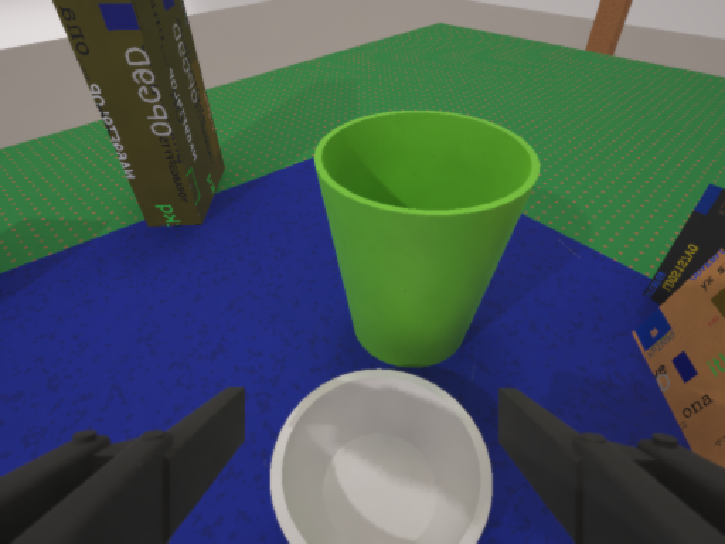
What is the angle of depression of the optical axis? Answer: 42 deg
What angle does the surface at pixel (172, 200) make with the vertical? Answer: 0 deg
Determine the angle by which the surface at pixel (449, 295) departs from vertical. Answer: 8 deg
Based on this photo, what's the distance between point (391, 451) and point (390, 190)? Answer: 13 cm
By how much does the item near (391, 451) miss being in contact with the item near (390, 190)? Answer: 2 cm
